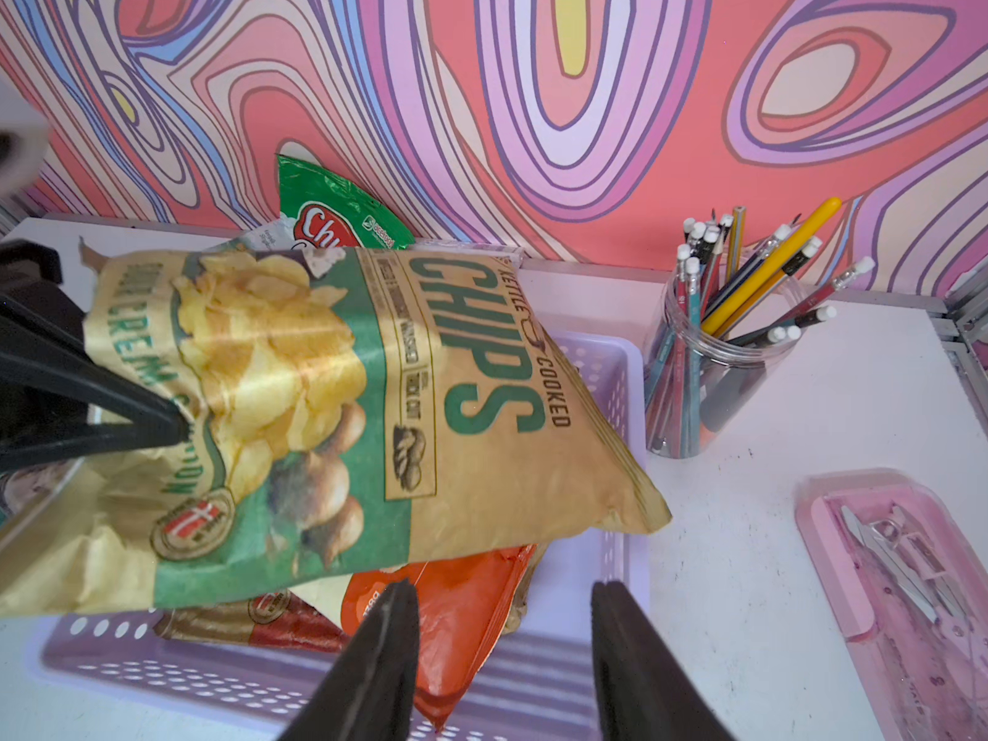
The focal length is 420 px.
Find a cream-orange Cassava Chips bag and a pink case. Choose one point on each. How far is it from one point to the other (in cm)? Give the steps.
Cream-orange Cassava Chips bag: at (402, 430), depth ≈ 18.4 cm
Pink case: at (929, 667), depth ≈ 27.4 cm
Gap across the image ≈ 36.1 cm
Depth gap = 27.4 - 18.4 = 9.0 cm
Distance = √(gap across the image² + depth gap²) = √(36.1² + 9.0²) = 37.2 cm
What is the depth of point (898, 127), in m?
0.350
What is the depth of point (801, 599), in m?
0.307
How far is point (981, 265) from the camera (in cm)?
42.8
